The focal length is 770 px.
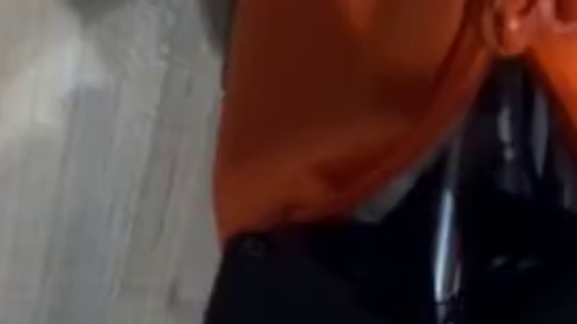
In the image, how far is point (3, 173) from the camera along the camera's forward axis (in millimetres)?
235

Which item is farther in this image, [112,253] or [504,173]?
[112,253]

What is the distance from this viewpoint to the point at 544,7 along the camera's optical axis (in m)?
0.136

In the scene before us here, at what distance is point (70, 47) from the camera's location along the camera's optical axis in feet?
0.714

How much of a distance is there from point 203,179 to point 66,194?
0.126 feet

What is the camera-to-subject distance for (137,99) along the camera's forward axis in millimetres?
229

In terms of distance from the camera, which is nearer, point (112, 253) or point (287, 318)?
point (287, 318)

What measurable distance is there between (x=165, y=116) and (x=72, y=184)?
3.4cm

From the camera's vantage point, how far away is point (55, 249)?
252 millimetres

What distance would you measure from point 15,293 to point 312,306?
0.146 m

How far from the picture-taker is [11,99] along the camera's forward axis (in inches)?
8.77

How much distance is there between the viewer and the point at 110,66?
0.222m

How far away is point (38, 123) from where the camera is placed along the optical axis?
0.749 ft

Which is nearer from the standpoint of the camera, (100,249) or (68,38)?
(68,38)

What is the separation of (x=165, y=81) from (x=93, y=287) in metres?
0.076

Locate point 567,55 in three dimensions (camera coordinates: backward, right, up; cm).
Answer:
(-14.2, 5.3, 2.1)

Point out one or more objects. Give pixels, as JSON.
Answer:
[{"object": "thin silver-grey pen", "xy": [445, 240]}]

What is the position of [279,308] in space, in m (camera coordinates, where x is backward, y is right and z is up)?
(-0.141, -0.001, -0.026)
